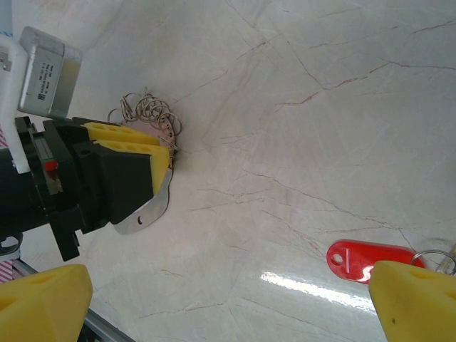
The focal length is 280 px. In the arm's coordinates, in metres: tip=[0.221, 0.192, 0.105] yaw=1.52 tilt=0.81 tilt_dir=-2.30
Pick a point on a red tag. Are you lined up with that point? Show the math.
Red tag: at (360, 259)
Spot straight below the gripper: (331, 231)
Error right in the image ~ 0.016 m
Error up in the image ~ -0.013 m
Image right, in the arm's axes = (cos(yaw), sin(yaw)) = (cos(1.52), sin(1.52)) = (0.051, 0.999)
Image up, in the arm's axes = (-sin(yaw), cos(yaw)) = (-0.999, 0.051)
Move = error right * image right + error up * image up = 0.016 * (0.051, 0.999) + (-0.013) * (-0.999, 0.051) = (0.014, 0.015) m
New position = tip + move = (0.221, 0.192) + (0.014, 0.015) = (0.235, 0.207) m
Distance to move = sqrt(0.014**2 + 0.015**2) = 0.021 m
Lined up (within 0.02 m)? 0.021 >= 0.02, so no
